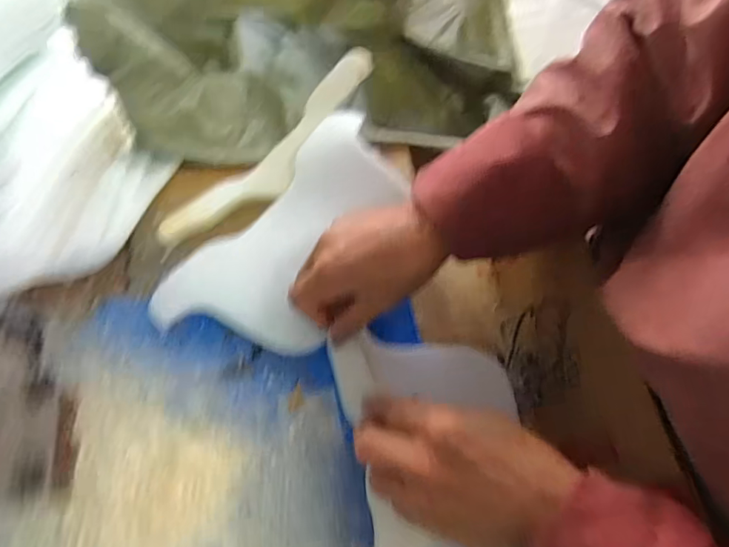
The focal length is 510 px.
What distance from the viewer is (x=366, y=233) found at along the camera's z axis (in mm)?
358

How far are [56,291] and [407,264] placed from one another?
0.974 feet

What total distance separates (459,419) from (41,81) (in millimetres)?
348

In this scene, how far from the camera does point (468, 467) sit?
293 mm

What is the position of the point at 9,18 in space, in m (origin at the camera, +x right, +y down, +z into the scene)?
(-0.220, -0.157, 0.315)

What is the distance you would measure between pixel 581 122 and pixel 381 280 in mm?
169

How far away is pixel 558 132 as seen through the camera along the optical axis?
0.336 metres

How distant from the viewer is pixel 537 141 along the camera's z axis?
338mm

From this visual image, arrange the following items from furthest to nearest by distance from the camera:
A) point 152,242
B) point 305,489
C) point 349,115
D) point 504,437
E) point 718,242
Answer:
point 349,115, point 152,242, point 305,489, point 504,437, point 718,242

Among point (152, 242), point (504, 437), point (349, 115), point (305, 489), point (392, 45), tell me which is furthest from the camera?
point (392, 45)

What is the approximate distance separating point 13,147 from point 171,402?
203mm

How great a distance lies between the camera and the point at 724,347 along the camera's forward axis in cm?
23.8

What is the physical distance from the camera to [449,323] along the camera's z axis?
50.9 centimetres

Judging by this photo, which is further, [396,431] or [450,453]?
[396,431]

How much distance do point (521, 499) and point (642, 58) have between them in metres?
0.281

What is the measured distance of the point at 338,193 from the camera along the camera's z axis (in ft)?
1.475

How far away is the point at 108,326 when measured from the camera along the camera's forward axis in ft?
1.330

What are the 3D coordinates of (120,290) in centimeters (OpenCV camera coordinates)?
(-20.4, 1.5, 42.6)

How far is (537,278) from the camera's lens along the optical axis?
0.456 meters

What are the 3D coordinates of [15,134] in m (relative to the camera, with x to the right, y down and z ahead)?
(-0.211, -0.084, 0.308)

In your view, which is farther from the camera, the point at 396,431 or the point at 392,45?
the point at 392,45

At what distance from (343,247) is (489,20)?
2.323 ft

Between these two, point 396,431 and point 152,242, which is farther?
point 152,242
